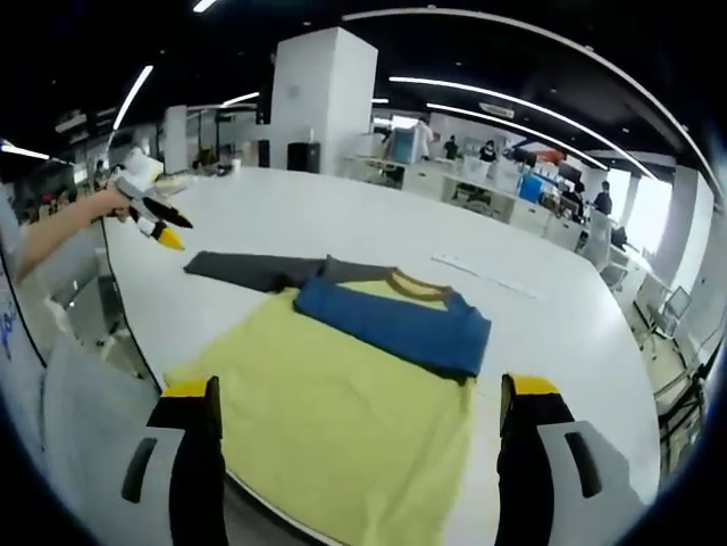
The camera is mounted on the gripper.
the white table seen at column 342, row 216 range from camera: 74.4 cm
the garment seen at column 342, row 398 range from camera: 25.0 cm
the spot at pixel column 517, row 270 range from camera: 56.8 cm
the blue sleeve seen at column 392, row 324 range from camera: 35.8 cm
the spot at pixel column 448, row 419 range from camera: 22.6 cm
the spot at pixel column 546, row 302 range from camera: 45.3 cm
